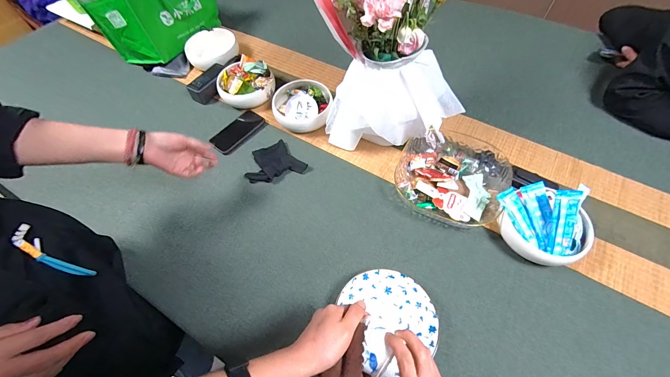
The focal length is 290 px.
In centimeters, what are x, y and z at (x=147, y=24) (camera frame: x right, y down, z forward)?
(-53.6, -46.8, 83.8)

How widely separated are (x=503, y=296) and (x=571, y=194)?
22.0 centimetres

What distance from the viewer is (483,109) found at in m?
0.806

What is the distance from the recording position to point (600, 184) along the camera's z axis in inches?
26.82

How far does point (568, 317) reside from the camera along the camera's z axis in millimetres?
535

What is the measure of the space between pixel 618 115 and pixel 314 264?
88.1 cm

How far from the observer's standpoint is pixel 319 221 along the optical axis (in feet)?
2.138

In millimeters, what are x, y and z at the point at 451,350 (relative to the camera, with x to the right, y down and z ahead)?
(203, 281, 510)

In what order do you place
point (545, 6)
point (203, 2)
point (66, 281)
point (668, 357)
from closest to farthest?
1. point (66, 281)
2. point (668, 357)
3. point (203, 2)
4. point (545, 6)

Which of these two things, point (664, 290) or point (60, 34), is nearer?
point (664, 290)

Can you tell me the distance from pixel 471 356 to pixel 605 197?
19.03 inches

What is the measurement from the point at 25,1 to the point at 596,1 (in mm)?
2528

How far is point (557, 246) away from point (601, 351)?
0.184 meters

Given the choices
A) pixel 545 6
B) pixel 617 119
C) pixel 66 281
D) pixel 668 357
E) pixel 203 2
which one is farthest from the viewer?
pixel 545 6

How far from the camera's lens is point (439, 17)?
0.963 m

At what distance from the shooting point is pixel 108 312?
0.495m

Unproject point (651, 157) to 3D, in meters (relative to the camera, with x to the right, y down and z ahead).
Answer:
(0.781, -0.075, 0.731)

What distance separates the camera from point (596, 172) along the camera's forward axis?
69.8 centimetres

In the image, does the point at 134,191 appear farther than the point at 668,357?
Yes

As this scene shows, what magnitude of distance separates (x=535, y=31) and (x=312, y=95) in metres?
0.813

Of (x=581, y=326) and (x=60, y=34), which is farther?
(x=60, y=34)

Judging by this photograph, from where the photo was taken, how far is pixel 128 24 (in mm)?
836

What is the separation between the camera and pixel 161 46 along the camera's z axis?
2.883 ft
